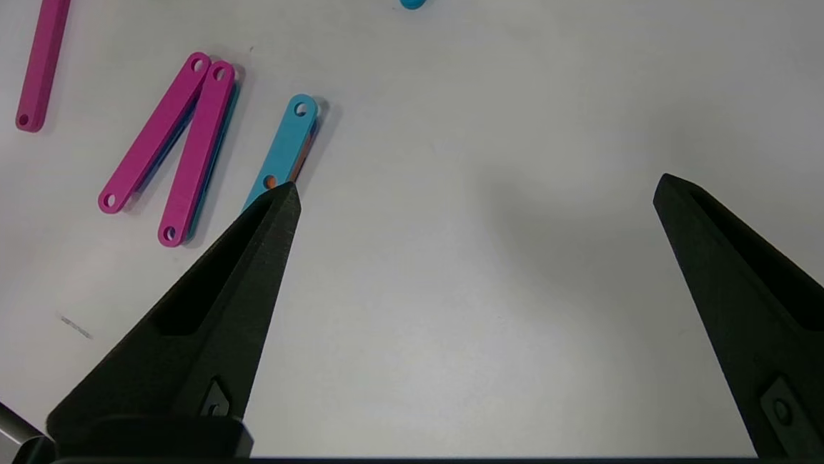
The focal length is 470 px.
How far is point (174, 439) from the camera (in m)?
0.061
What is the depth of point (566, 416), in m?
0.246
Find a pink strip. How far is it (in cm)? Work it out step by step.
Pixel: (182, 204)
Edges: (169, 246), (225, 62)
Apparent span = √((225 - 169)² + (246 - 62)²) = 192 px
Physical span ≈ 12.9 cm
Depth = focal length · physical span / apparent span = 470 · 12.9 / 192 = 31.6 cm
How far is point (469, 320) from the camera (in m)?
0.264
